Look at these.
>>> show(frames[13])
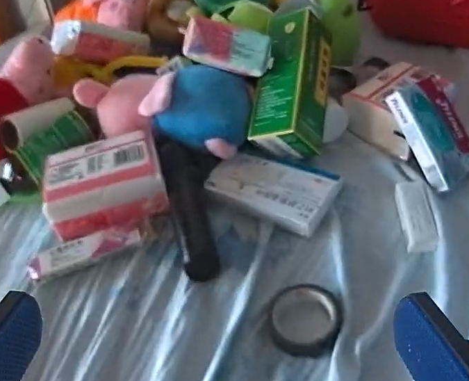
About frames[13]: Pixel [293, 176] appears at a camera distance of 40 cm.
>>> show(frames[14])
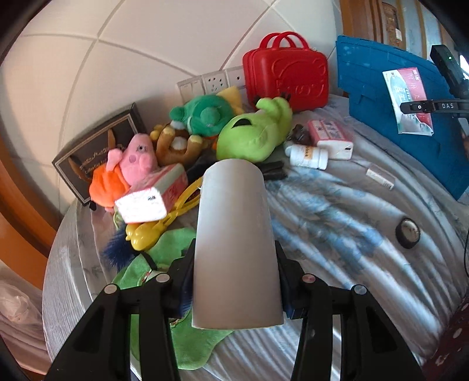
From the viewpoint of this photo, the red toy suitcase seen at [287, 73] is 42 cm away.
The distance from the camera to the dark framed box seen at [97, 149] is 34 cm.
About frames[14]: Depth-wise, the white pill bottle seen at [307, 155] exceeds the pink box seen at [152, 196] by 10 cm.
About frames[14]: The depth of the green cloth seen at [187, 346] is 16 cm.
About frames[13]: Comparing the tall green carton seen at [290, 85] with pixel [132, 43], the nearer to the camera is the tall green carton seen at [290, 85].
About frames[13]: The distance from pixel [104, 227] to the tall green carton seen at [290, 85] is 22 cm.
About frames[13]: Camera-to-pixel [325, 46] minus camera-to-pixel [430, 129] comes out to 7 cm.
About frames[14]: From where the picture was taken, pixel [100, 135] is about 33 cm away.
